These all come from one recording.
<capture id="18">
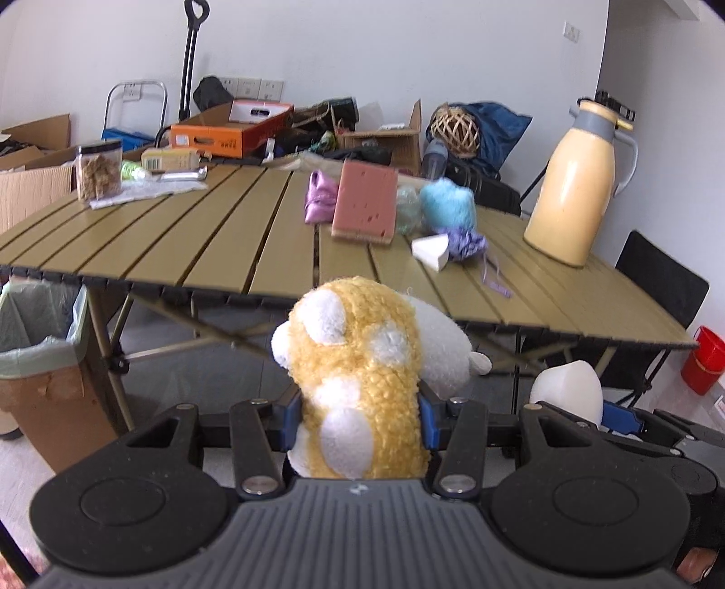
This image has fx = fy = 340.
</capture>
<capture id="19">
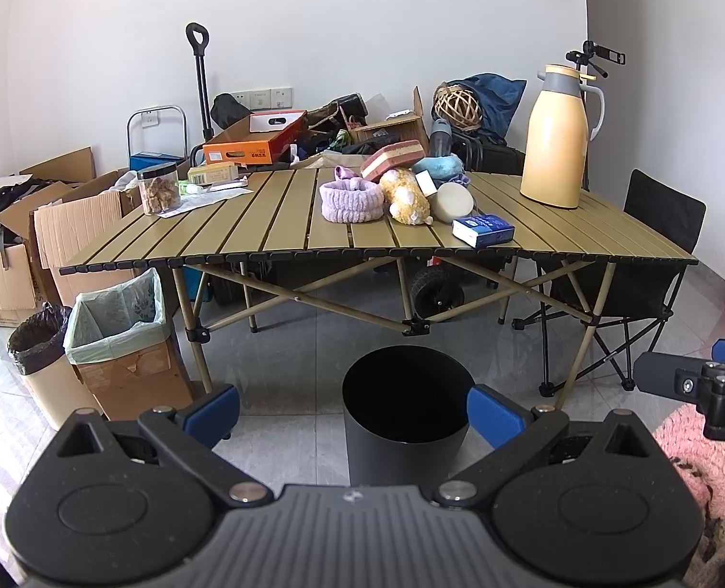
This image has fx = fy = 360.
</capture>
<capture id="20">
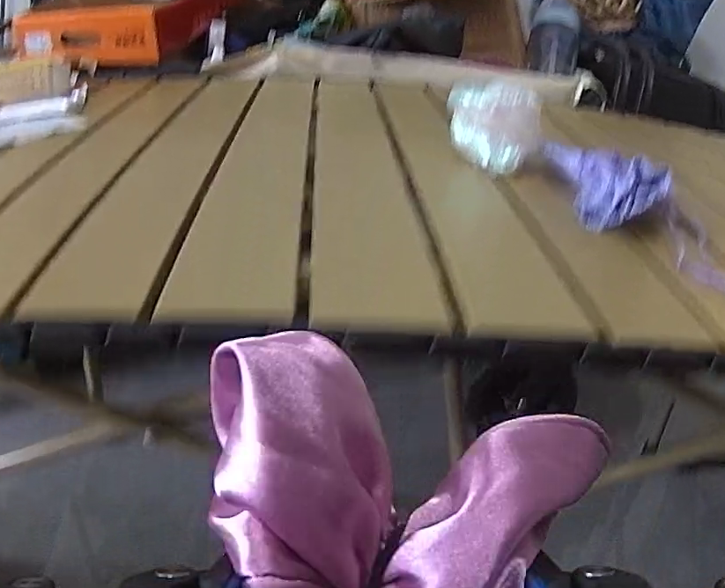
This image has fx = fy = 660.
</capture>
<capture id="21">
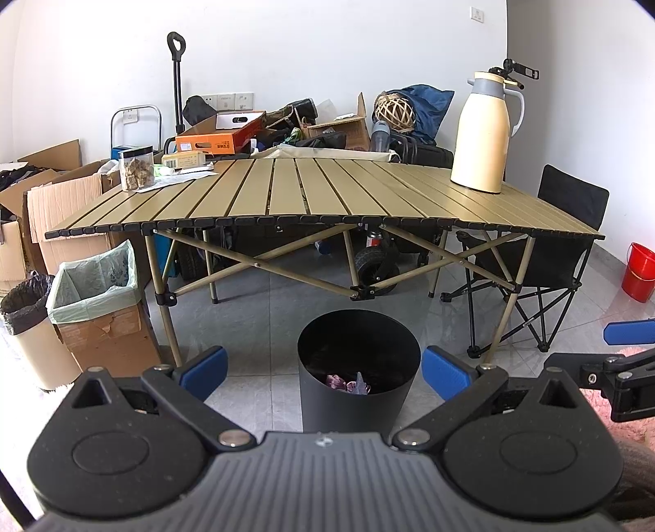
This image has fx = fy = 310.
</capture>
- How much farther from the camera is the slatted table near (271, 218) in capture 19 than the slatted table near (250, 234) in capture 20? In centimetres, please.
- 25.2 cm
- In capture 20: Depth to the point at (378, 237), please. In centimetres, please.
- roughly 31.9 cm
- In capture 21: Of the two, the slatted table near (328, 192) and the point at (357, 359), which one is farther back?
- the point at (357, 359)
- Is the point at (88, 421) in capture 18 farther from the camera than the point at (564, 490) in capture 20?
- yes
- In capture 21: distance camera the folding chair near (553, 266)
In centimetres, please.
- roughly 79.0 cm
